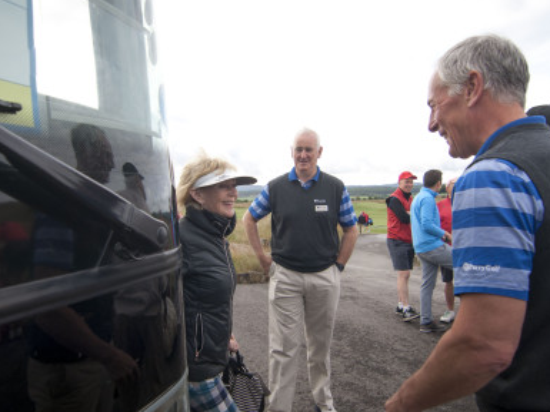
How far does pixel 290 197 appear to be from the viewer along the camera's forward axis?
10.7 ft

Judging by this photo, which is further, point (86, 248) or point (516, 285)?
point (516, 285)

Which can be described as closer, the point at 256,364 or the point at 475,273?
the point at 475,273

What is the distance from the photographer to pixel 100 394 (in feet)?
3.12

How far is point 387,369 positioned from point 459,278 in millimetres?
3092

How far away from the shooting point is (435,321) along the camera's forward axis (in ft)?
17.3

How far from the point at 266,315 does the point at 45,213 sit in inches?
194

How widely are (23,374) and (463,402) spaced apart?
3.56m

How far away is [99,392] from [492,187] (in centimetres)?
119

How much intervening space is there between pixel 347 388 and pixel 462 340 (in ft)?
8.94

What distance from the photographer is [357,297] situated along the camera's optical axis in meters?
6.61

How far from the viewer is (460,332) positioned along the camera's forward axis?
45.7 inches

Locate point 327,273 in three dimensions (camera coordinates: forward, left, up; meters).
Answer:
(3.13, -0.40, -0.52)

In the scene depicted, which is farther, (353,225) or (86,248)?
(353,225)

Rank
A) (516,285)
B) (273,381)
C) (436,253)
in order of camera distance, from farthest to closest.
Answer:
(436,253) → (273,381) → (516,285)

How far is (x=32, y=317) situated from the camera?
795mm

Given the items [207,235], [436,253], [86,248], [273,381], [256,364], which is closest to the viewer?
[86,248]

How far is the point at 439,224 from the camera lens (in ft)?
15.9

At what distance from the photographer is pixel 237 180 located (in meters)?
2.27

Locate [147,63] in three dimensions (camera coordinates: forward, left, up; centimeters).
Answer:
(132, 44, 49)

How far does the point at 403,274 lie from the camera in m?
5.63

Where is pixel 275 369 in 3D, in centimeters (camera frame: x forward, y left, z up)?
(297, 1, -121)

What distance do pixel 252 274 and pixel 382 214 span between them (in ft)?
166
